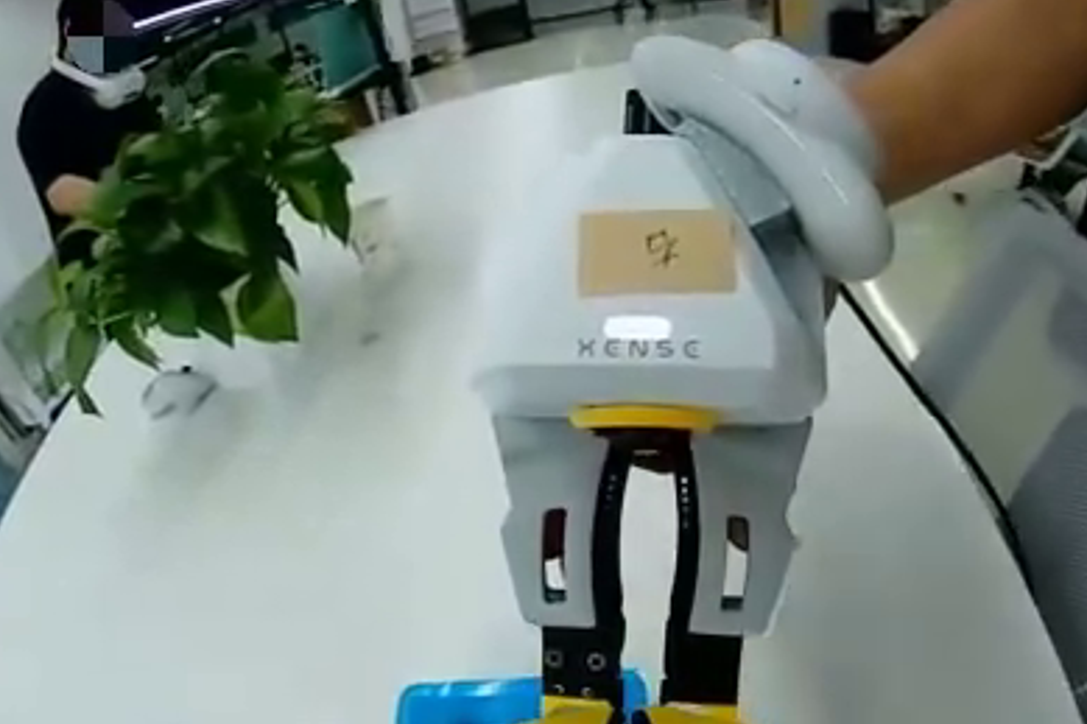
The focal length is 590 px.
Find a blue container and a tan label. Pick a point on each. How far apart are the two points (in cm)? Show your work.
Blue container: pixel (448, 719), depth ≈ 27.5 cm
Tan label: pixel (632, 250), depth ≈ 9.2 cm
Gap in the image plane ≈ 20.0 cm
Depth gap = 27.5 - 9.2 = 18.3 cm
Total distance = √(gap in the image plane² + depth gap²) = √(20.0² + 18.3²) = 27.1 cm
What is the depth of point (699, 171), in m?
0.095
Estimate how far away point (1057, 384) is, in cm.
31.9
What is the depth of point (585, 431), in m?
0.155
